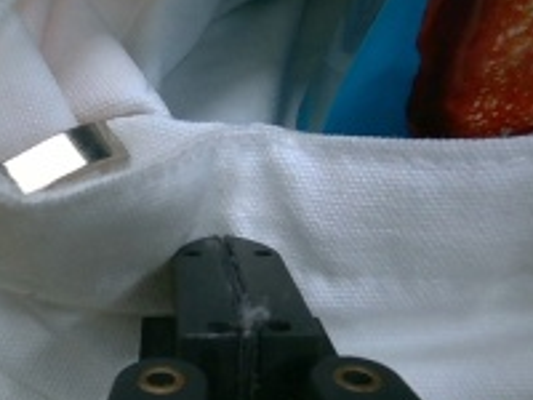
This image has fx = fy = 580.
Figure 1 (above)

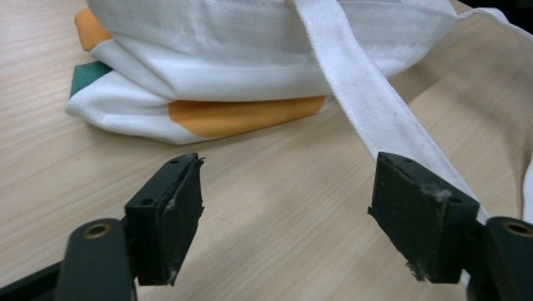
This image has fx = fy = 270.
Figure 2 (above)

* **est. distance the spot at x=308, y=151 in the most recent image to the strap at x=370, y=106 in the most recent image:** 2.5 inches.
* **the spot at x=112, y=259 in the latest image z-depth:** 2.2 inches.
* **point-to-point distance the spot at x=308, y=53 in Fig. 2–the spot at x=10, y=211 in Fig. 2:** 7.2 inches.
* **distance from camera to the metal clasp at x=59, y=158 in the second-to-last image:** 3.8 inches.
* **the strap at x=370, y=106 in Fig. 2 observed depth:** 5.6 inches.
